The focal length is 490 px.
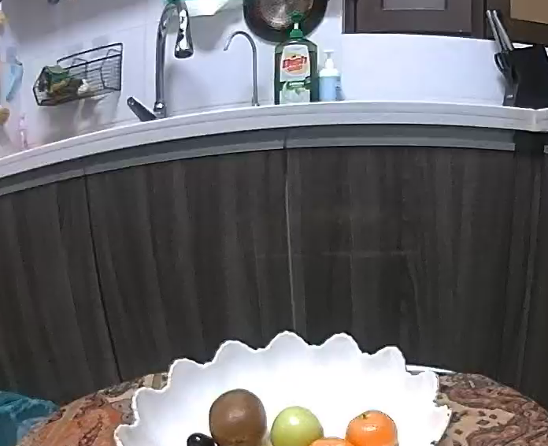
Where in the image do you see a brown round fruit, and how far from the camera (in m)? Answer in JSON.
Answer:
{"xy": [238, 420], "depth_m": 0.399}

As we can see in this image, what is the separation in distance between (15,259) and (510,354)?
106.8cm

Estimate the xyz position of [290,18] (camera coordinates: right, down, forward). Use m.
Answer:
(0.012, -0.575, 1.281)

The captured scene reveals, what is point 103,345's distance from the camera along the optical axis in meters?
0.976

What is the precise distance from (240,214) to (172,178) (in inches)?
5.75

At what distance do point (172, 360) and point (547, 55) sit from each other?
119.4cm

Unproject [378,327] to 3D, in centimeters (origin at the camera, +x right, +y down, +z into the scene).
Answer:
(19.3, 19.3, 87.0)

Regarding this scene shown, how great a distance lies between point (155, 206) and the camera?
90.2 centimetres

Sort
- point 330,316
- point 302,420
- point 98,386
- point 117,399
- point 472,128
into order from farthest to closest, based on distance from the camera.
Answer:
point 98,386 → point 330,316 → point 472,128 → point 117,399 → point 302,420

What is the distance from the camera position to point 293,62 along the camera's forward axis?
125.0 centimetres

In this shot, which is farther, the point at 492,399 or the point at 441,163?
the point at 441,163

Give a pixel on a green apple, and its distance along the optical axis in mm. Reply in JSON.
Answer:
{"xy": [297, 432], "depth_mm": 379}

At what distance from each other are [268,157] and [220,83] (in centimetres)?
61.3

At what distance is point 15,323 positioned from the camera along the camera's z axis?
1011 millimetres

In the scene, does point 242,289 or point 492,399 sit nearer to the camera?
point 492,399

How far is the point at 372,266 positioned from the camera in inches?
33.57

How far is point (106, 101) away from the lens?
1.472 meters

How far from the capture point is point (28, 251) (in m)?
0.968

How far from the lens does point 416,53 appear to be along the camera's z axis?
1285 millimetres
